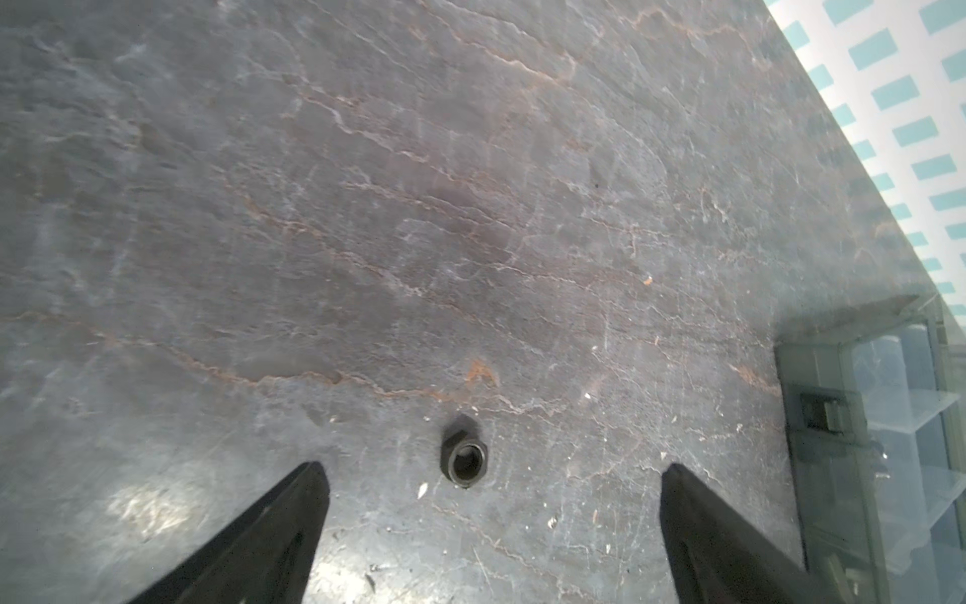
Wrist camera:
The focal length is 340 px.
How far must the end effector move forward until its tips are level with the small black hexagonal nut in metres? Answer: Approximately 0.054 m.
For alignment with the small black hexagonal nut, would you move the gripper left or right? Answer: I'd say left.
